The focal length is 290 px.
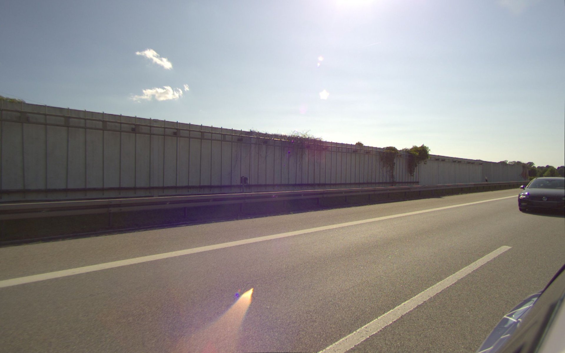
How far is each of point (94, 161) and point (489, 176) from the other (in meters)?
39.8

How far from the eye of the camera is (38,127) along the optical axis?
25.9ft

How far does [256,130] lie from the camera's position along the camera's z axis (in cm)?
1261

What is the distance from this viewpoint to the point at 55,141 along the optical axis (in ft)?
26.7

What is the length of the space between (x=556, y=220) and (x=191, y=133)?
41.9 ft

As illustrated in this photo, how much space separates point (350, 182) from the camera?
1688cm

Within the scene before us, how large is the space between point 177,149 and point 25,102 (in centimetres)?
416

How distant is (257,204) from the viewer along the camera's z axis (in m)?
11.4

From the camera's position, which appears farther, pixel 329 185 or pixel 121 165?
pixel 329 185

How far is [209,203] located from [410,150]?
57.3 feet

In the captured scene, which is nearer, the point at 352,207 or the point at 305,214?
the point at 305,214

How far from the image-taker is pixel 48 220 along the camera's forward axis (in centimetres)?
756

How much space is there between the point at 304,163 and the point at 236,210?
545 centimetres

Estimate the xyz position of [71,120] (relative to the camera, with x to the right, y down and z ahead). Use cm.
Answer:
(-593, -145, 836)

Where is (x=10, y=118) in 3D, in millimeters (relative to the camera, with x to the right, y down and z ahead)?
(-6904, -1350, 7512)

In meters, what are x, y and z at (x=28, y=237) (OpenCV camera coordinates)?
(-5.36, 1.32, 6.27)

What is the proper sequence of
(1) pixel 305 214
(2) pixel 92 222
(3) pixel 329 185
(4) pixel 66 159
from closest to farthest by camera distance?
(2) pixel 92 222 → (4) pixel 66 159 → (1) pixel 305 214 → (3) pixel 329 185

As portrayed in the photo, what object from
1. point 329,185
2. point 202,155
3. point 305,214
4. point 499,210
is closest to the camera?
point 305,214

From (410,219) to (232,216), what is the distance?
5867 mm

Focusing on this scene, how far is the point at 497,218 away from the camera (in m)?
10.0

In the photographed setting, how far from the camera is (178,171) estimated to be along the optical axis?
1038 cm

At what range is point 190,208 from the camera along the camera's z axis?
10229 millimetres

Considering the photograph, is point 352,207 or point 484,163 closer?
point 352,207
